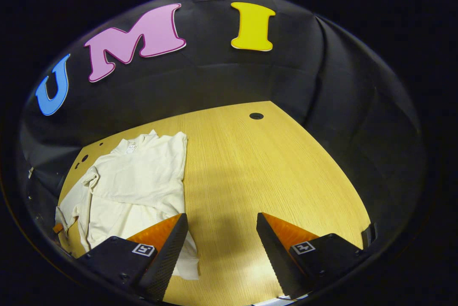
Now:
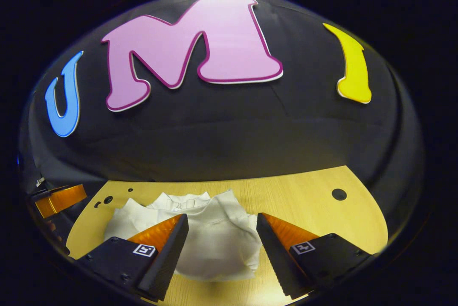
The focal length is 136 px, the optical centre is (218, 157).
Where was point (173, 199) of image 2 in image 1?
[129, 141]
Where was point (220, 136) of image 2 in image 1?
[156, 87]
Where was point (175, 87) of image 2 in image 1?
[128, 62]
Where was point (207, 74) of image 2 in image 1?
[144, 53]
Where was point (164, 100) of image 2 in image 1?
[121, 71]
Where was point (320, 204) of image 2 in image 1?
[236, 126]
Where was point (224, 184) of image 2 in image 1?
[166, 120]
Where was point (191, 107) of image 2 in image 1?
[137, 72]
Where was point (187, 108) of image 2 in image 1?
[135, 73]
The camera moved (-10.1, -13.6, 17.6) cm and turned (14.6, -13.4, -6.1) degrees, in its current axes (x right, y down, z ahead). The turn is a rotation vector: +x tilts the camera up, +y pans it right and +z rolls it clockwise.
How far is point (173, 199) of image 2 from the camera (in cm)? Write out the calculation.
Match in image 1: (129, 141)
Lens distortion: too large to triangulate
Depth by eye ≈ 39.7 cm
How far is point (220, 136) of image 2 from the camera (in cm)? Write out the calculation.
Match in image 1: (156, 87)
Lens distortion: too large to triangulate
Depth by eye ≈ 33.4 cm
